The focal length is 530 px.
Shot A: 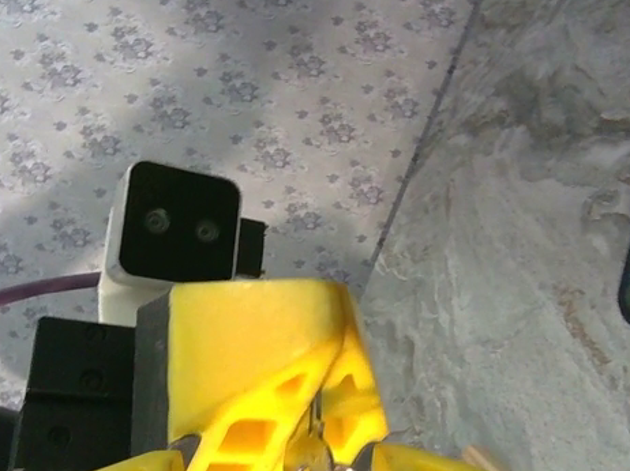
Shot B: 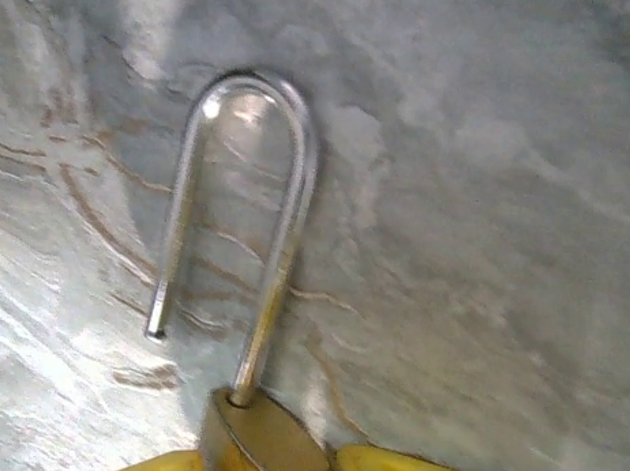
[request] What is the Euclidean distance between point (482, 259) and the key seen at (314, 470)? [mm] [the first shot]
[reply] 389
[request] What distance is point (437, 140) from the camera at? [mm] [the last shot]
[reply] 70
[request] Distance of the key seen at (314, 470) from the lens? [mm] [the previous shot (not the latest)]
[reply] 97
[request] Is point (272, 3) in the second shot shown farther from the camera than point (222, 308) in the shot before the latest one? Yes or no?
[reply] No.
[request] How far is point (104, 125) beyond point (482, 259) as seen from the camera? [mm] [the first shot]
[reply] 143
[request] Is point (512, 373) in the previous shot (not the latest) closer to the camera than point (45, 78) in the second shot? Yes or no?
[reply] No.
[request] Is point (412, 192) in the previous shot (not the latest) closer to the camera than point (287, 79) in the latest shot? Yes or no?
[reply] No.
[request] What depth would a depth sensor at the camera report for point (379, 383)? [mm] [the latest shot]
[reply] 84
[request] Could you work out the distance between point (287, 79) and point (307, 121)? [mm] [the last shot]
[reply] 7
